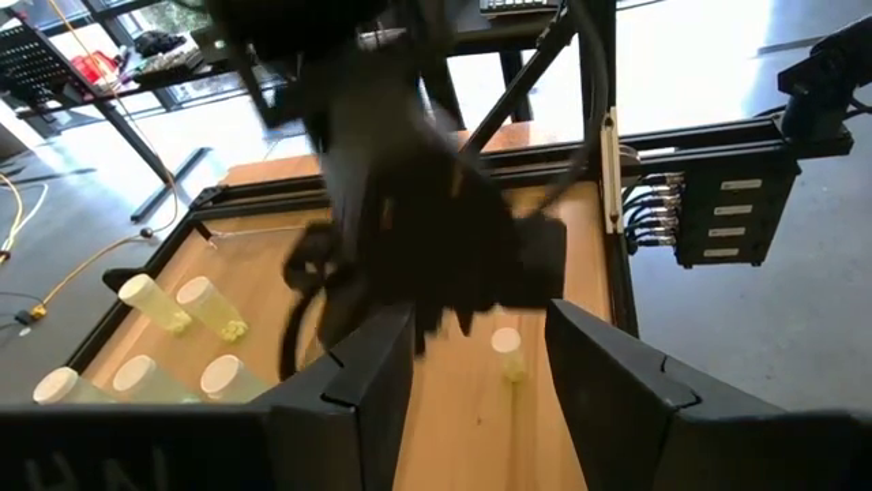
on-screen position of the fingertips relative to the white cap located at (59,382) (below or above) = above
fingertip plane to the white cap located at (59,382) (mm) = 162
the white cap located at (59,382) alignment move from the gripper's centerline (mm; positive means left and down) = [282, 140]
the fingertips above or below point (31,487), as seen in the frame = above
